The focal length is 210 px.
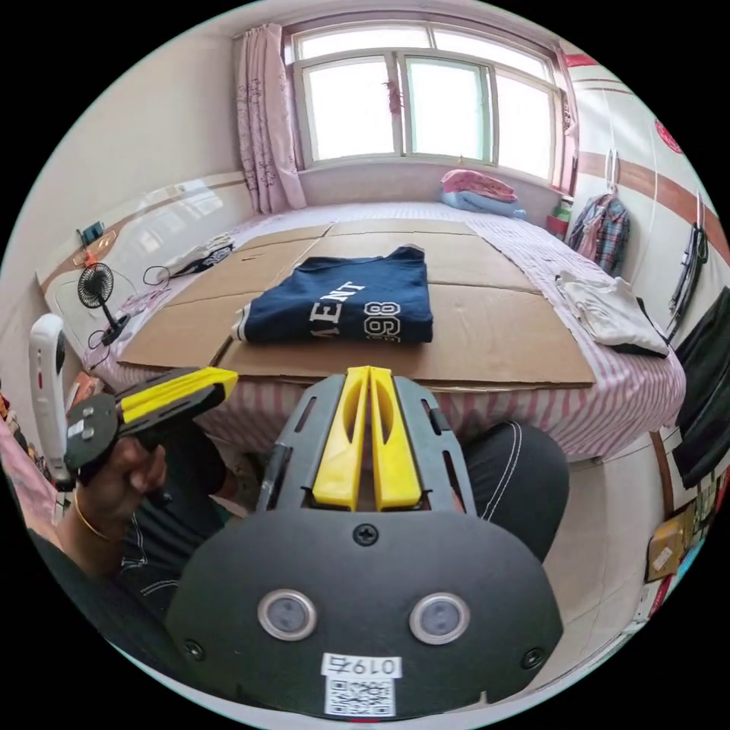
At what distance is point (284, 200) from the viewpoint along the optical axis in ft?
7.129

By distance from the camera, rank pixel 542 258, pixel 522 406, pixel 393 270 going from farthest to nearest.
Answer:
pixel 542 258, pixel 393 270, pixel 522 406

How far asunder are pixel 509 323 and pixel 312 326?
43.7cm

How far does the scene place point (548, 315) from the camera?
1.429 feet

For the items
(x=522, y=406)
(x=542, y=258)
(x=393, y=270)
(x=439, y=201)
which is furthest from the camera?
(x=439, y=201)

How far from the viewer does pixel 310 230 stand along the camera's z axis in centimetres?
116.2

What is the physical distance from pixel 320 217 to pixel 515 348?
1.924 metres

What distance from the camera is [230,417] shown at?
480 millimetres

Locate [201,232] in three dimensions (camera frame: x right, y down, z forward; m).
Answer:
(-1.673, -1.445, 1.503)

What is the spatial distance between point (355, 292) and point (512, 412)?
392 millimetres

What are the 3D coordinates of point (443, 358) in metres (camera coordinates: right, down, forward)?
(0.142, -0.030, 0.376)

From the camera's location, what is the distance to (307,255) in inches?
31.45

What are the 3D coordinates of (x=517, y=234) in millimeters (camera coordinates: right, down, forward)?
(1059, -977, 1087)

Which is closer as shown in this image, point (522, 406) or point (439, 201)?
point (522, 406)

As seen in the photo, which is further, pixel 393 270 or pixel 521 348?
pixel 393 270

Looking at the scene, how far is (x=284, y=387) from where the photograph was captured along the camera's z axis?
1.294ft

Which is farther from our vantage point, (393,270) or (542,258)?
(542,258)

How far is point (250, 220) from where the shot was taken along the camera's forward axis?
1967 millimetres

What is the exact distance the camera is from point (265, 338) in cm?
43.9

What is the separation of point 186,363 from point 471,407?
66.3 cm

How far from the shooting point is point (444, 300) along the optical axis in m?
0.491

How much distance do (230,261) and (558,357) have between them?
1.440 metres

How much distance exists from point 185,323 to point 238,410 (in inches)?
17.12
